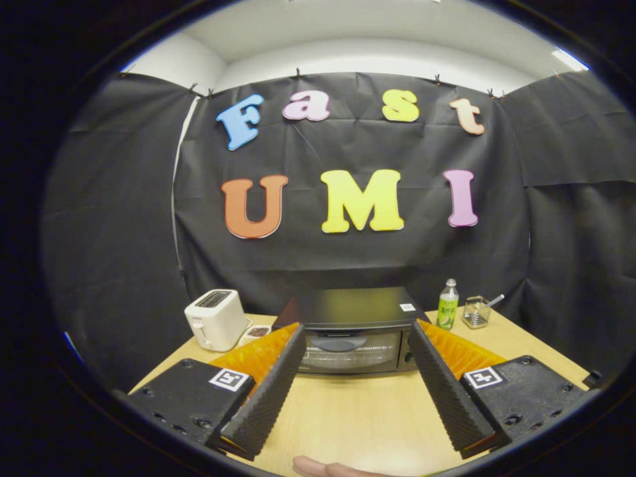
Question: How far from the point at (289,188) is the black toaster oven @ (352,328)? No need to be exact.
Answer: 0.74 meters

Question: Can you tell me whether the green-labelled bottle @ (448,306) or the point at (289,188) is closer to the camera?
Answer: It's the green-labelled bottle @ (448,306).

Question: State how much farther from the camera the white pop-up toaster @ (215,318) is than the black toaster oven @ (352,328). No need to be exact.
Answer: Close to 0.13 meters.

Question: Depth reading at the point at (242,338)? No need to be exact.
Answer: Depth: 0.58 meters.

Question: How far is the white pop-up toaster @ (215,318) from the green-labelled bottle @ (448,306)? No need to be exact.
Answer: Somewhere around 0.65 meters.

